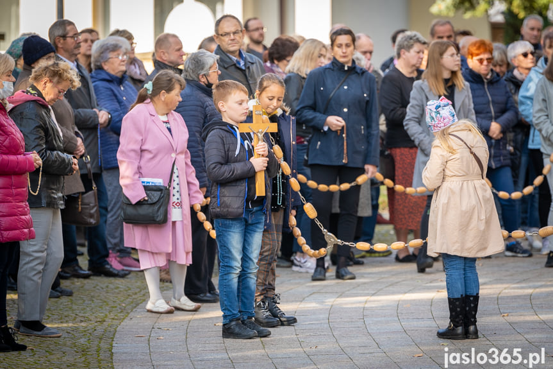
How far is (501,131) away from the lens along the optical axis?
53.7ft

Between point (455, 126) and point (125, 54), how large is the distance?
620 centimetres

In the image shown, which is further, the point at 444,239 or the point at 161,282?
the point at 161,282

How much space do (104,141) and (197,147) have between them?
9.71 ft

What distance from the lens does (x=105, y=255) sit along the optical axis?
1520 centimetres

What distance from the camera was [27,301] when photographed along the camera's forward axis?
34.1 feet

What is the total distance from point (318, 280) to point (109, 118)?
117 inches

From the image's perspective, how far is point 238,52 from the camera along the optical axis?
48.0ft

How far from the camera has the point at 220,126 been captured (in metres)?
10.3

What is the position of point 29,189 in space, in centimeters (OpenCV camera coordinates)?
(-189, 4, 1046)

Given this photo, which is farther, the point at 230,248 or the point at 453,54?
the point at 453,54

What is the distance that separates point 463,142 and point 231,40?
15.3ft

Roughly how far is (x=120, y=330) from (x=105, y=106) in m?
5.04

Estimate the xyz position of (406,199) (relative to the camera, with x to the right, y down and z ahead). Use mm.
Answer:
(1569, 185, 16475)

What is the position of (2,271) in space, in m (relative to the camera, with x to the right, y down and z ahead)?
(-1.96, 0.62, 9.75)

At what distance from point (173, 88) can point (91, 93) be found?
3492 millimetres

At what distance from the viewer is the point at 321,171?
1451cm

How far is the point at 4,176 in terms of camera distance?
9.50m

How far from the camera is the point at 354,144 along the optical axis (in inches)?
566

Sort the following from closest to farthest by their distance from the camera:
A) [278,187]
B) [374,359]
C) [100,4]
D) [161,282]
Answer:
[374,359] < [278,187] < [161,282] < [100,4]

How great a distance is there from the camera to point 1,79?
10153mm

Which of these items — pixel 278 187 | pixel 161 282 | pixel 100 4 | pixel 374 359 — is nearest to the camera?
pixel 374 359
